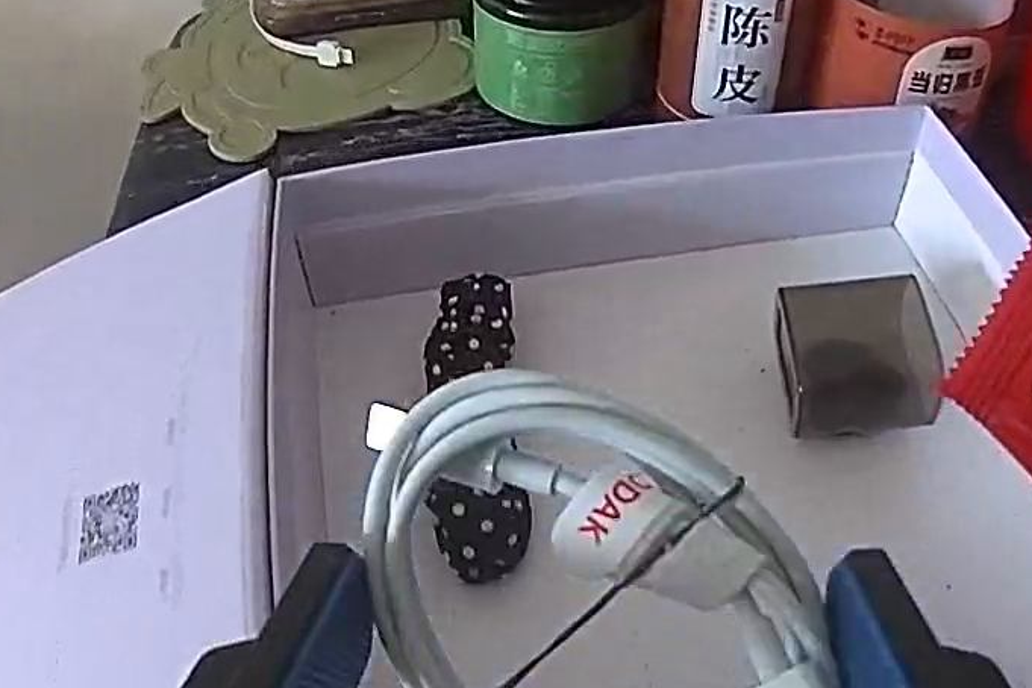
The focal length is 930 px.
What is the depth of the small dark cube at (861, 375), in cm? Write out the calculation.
Real size ≈ 4.9 cm
Edge pixels: (852, 280), (868, 437)
Size in pixels = √((868 − 852)² + (437 − 280)²) = 158 px
Distance from the camera = focal length × real size ÷ size in pixels = 930 × 4.9 ÷ 158 = 28.8 cm
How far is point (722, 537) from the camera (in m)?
0.115
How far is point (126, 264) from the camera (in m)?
0.262
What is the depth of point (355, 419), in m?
0.281
